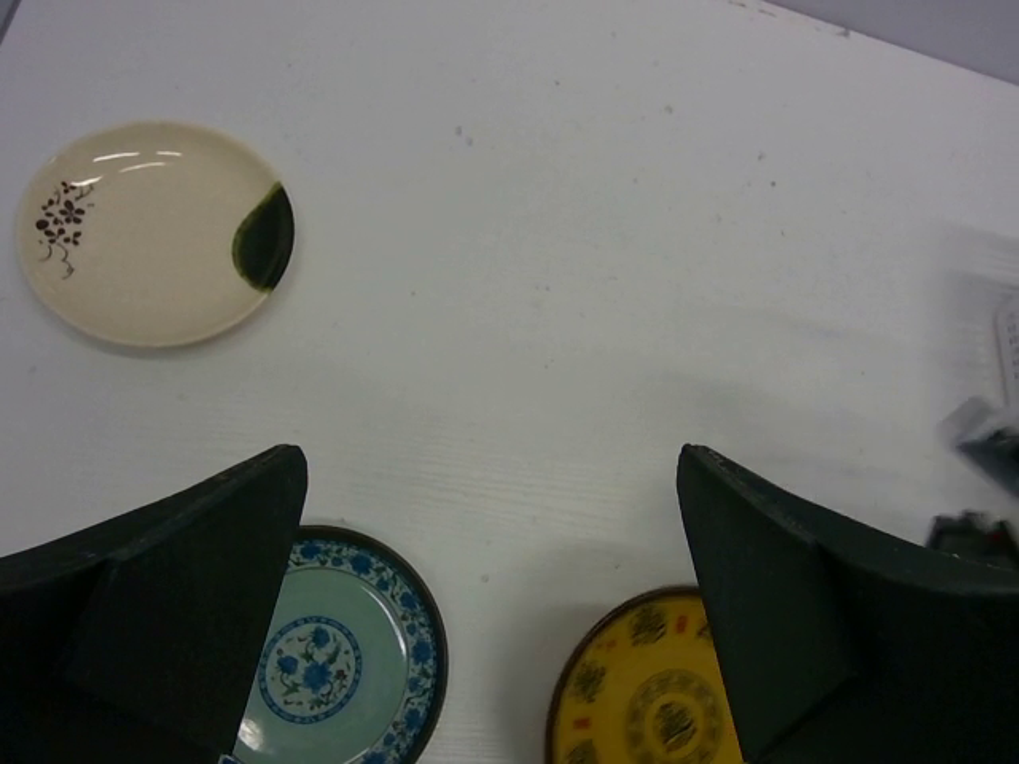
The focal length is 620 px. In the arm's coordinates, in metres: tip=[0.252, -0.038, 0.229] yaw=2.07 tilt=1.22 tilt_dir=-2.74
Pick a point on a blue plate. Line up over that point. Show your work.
Blue plate: pixel (347, 691)
Spot straight below the gripper: (406, 541)
Offset right in the picture ≈ -0.028 m
Offset up in the picture ≈ -0.079 m
Picture right, in the arm's axes = (cos(yaw), sin(yaw)) = (cos(2.07), sin(2.07)) = (-0.479, 0.878)
Picture up, in the arm's axes = (-sin(yaw), cos(yaw)) = (-0.878, -0.479)
Move = offset right · picture right + offset up · picture up = -0.028 · (-0.479, 0.878) + (-0.079) · (-0.878, -0.479) = (0.083, 0.013) m
New position = tip + move = (0.252, -0.038) + (0.083, 0.013) = (0.335, -0.025) m
Distance to move = √(0.083² + 0.013²) = 0.084 m
Lined up to begin with (within 0.02 m)? 0.084 ≥ 0.02, so no
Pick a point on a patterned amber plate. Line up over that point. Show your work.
Patterned amber plate: pixel (639, 699)
Spot straight below the gripper: (406, 541)
Offset right in the picture ≈ 0.139 m
Offset up in the picture ≈ -0.090 m
Picture right, in the arm's axes = (cos(yaw), sin(yaw)) = (cos(2.07), sin(2.07)) = (-0.479, 0.878)
Picture up, in the arm's axes = (-sin(yaw), cos(yaw)) = (-0.878, -0.479)
Move = offset right · picture right + offset up · picture up = 0.139 · (-0.479, 0.878) + (-0.090) · (-0.878, -0.479) = (0.012, 0.165) m
New position = tip + move = (0.252, -0.038) + (0.012, 0.165) = (0.264, 0.127) m
Distance to move = √(0.012² + 0.165²) = 0.165 m
Lined up to begin with (within 0.02 m)? 0.165 ≥ 0.02, so no
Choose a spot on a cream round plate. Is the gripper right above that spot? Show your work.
Cream round plate: pixel (156, 226)
Spot straight below the gripper: (406, 541)
Offset right in the picture ≈ -0.160 m
Offset up in the picture ≈ 0.184 m
Picture right, in the arm's axes = (cos(yaw), sin(yaw)) = (cos(2.07), sin(2.07)) = (-0.479, 0.878)
Picture up, in the arm's axes = (-sin(yaw), cos(yaw)) = (-0.878, -0.479)
Move = offset right · picture right + offset up · picture up = -0.160 · (-0.479, 0.878) + 0.184 · (-0.878, -0.479) = (-0.085, -0.229) m
New position = tip + move = (0.252, -0.038) + (-0.085, -0.229) = (0.167, -0.267) m
Distance to move = √((-0.085)² + (-0.229)²) = 0.244 m
Lined up (within 0.02 m)? 0.244 ≥ 0.02, so no
